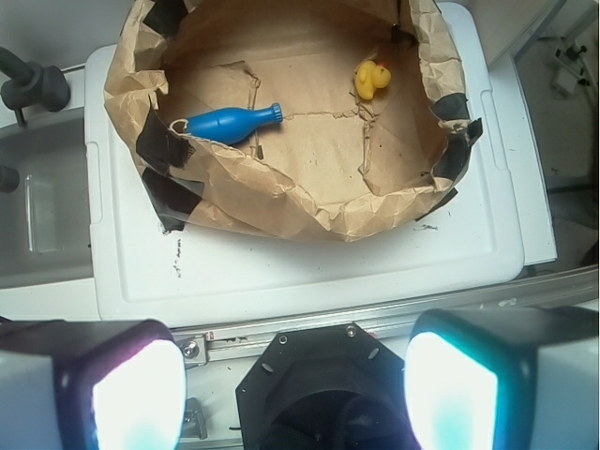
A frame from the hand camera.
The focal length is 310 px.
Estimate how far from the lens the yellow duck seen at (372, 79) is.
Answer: 11.2 inches
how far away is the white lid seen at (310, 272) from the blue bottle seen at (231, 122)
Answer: 6.2 inches
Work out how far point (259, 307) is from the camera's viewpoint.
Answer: 11.3 inches
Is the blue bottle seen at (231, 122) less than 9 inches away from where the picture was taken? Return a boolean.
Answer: False
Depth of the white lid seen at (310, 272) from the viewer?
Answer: 11.5 inches
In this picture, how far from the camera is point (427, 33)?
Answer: 7.9 inches
